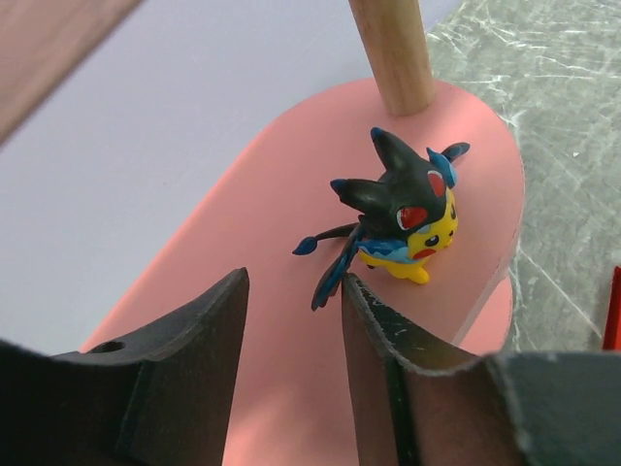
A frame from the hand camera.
The depth at the spot at column 312, row 29 is 43.9 cm.
From where the picture was taken, the spot at column 560, row 87 is about 41.1 cm away.
The Euclidean distance from the spot at column 145, row 375 to the spot at column 238, row 432 measures 12.4 cm.
The depth of the spot at column 145, row 375 is 6.1 cm.
Depth-wise, of the spot at column 395, row 363 and the spot at column 480, row 254, the nearer is the spot at column 395, row 363.
The spot at column 376, row 224 and the spot at column 312, row 29 are 39.0 cm apart.
The estimated depth of the spot at column 376, row 224 from the camera is 12.8 cm.
The camera is separated from the spot at column 238, row 432 by 16.7 cm.
